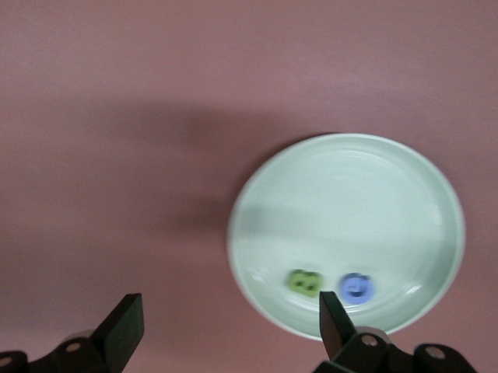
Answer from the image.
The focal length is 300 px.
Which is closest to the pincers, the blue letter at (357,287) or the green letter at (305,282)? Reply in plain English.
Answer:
the green letter
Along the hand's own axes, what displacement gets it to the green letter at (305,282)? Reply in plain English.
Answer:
The gripper should go 0.064 m right, 0.046 m down and 0.121 m forward.
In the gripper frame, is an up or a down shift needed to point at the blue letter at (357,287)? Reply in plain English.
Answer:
For pointing at the blue letter at (357,287), the required vertical shift in gripper coordinates is down.
